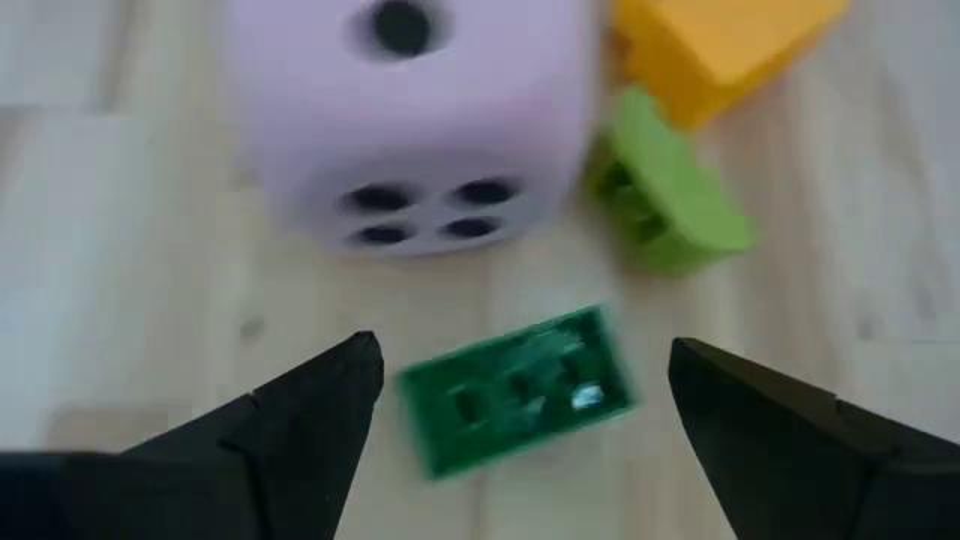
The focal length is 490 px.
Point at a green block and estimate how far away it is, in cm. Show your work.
Position in the image: (518, 389)
Edge pixels: (415, 426), (617, 356)
Apparent size = √((617 − 415)² + (426 − 356)²) = 214 px
Physical size ≈ 6.2 cm
Depth = focal length × physical size / apparent size = 490 × 6.2 / 214 = 14.2 cm
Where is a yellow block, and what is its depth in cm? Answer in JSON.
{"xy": [708, 47], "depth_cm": 16.3}
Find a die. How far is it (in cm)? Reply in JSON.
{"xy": [414, 102], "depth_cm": 9.5}
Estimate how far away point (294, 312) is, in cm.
16.0
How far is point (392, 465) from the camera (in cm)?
15.1
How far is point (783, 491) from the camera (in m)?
0.072
